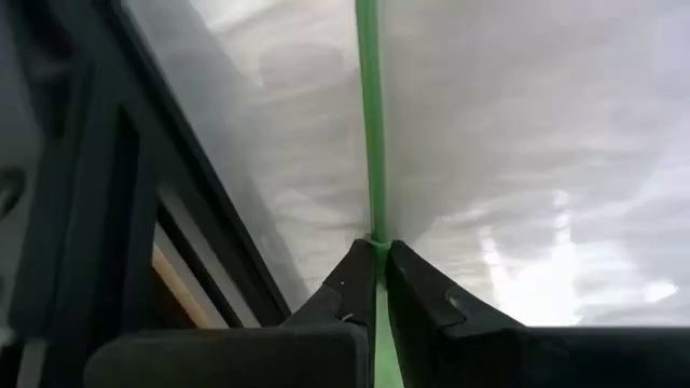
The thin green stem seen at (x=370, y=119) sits 3.4 in from the camera.
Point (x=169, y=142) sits 3.8 in from the camera.
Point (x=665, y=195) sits 3.3 in from the camera.
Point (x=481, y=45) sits 2.9 in from the camera.
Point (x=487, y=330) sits 2.2 in from the camera.
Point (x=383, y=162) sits 3.6 in from the camera.
